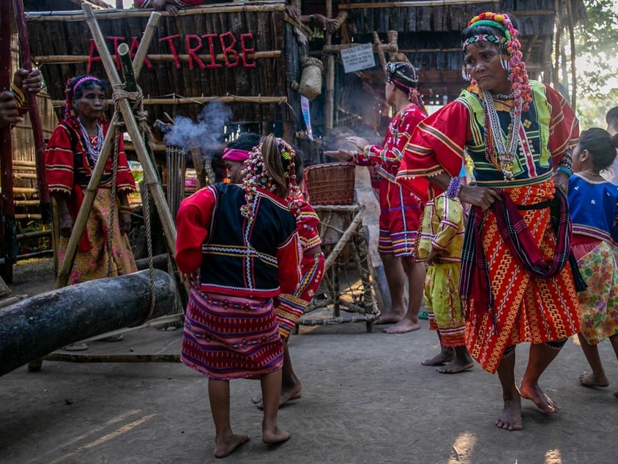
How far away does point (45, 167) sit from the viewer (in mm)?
4630

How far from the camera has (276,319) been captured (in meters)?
3.22

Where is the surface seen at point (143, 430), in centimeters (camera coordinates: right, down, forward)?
(-87, 105, 333)

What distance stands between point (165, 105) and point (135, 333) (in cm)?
287

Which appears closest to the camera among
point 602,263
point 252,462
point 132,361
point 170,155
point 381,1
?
point 252,462

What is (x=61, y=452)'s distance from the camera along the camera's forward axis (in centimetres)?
309

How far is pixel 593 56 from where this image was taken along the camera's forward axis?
73.7 feet

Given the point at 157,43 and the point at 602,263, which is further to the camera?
the point at 157,43

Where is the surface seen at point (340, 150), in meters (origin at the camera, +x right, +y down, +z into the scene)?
(0.28, -0.71, 5.48)

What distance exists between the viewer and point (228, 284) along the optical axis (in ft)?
9.95

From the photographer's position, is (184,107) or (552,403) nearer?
(552,403)

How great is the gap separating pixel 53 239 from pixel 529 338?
12.8 feet

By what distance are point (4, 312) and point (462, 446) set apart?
7.96 ft

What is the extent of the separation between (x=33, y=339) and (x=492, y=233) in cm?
249

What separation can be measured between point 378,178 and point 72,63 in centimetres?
385

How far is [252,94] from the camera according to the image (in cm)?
719

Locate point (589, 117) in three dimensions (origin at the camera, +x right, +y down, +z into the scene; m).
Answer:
(24.02, -9.80, 53.52)

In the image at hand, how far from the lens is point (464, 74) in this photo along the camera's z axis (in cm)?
335

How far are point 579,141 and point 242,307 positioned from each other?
2.36m

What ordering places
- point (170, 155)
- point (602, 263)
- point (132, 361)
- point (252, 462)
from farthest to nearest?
point (170, 155)
point (132, 361)
point (602, 263)
point (252, 462)

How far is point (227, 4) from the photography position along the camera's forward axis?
6902 millimetres

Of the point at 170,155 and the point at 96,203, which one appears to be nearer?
the point at 96,203

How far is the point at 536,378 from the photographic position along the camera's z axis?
332 cm
